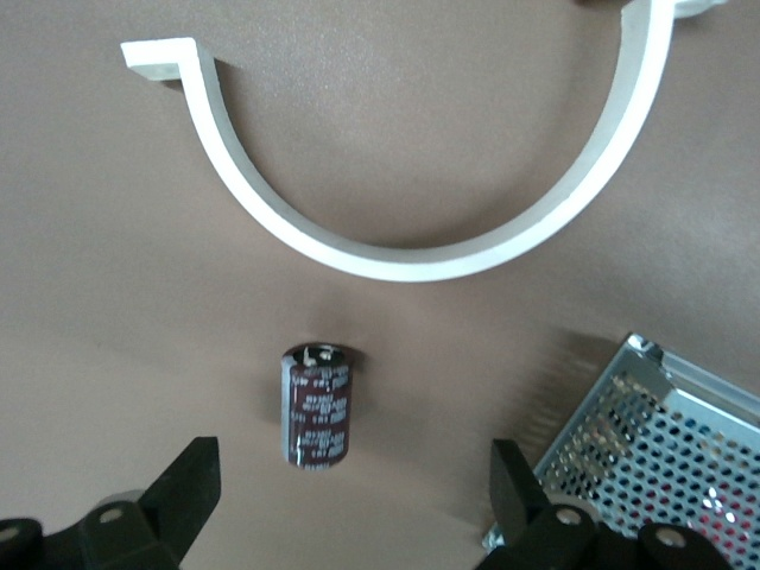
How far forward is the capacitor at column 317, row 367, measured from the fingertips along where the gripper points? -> Approximately 2.3 cm.
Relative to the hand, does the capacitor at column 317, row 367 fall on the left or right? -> Left.
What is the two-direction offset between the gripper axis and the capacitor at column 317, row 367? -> 1.6 cm left / 2.9 cm up.
